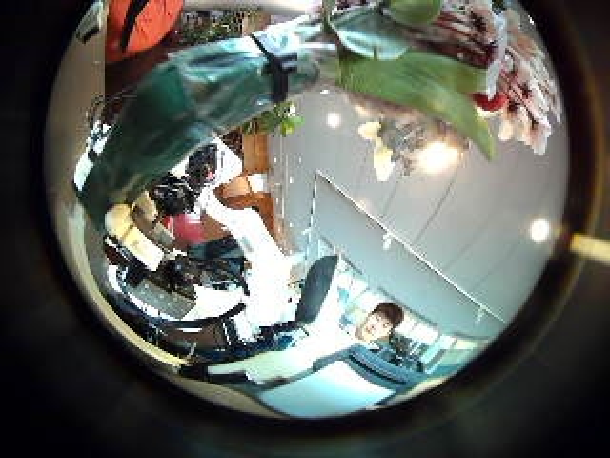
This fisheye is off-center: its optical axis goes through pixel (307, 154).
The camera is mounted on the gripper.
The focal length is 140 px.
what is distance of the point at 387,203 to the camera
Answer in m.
1.680 meters
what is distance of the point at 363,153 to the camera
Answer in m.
2.002 meters
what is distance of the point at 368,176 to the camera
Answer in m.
1.944 meters
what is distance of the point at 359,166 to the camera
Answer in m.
2.080 meters
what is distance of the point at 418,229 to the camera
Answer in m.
1.295 meters
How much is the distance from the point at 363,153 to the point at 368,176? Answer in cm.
33.7 centimeters
